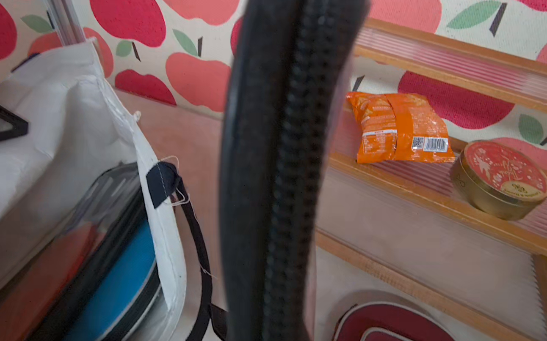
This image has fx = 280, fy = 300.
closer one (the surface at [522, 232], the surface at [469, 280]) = The surface at [522, 232]
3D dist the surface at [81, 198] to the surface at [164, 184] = 8 inches
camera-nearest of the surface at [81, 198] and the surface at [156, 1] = The surface at [81, 198]
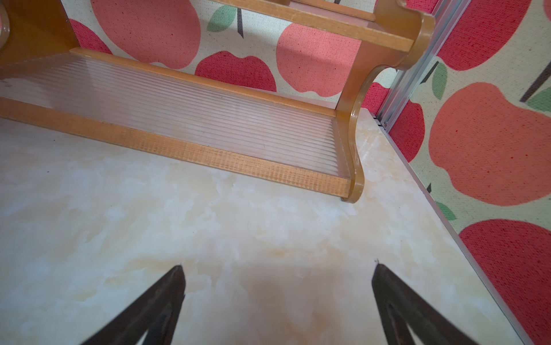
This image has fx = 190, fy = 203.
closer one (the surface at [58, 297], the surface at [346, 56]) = The surface at [58, 297]
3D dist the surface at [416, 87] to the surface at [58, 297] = 23 inches
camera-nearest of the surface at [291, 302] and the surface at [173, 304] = The surface at [173, 304]
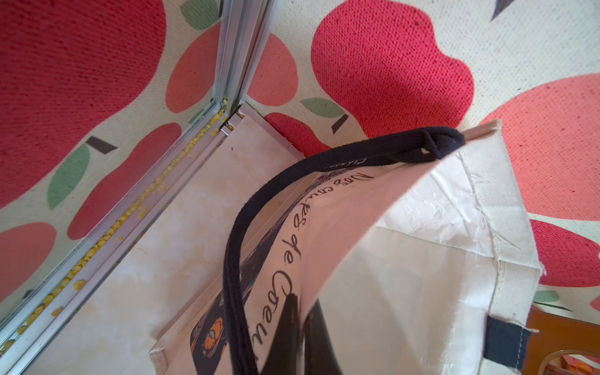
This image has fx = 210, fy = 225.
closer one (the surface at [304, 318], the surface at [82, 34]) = The surface at [304, 318]
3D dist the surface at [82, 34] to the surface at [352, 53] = 9 inches
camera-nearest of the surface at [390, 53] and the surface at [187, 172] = The surface at [390, 53]
